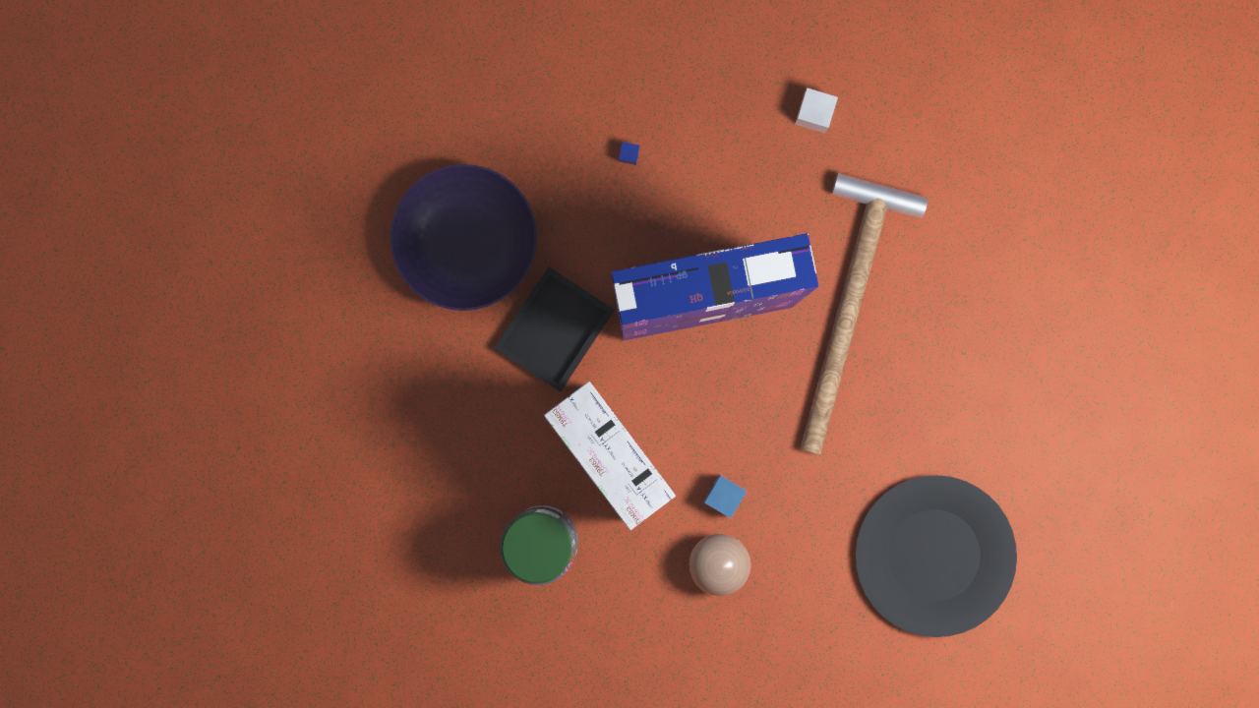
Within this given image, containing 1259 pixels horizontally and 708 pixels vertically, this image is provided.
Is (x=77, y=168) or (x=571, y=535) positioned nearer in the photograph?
(x=571, y=535)

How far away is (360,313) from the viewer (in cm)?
205.0

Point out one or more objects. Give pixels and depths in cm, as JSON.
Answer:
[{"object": "box", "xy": [714, 286], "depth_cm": 175.2}, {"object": "tray", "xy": [554, 328], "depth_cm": 204.6}]

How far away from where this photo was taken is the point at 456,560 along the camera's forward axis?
80.18 inches

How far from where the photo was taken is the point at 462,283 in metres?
2.04

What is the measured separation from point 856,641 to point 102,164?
1061 millimetres

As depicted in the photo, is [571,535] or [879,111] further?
[879,111]

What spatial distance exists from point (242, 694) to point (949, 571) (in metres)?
0.85

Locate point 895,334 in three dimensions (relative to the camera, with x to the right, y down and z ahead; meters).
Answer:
(0.316, -0.023, 2.048)

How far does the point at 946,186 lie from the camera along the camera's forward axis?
205.6 cm

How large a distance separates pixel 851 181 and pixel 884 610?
505 mm

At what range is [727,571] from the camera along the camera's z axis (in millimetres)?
1965

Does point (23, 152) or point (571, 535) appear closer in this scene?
point (571, 535)

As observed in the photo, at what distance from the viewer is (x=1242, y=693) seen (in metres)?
2.03

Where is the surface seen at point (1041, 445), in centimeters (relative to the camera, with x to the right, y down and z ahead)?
(48.8, 10.9, 204.1)

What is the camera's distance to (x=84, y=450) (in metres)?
2.04

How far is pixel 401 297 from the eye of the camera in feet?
6.73

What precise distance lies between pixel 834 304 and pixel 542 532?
449 millimetres
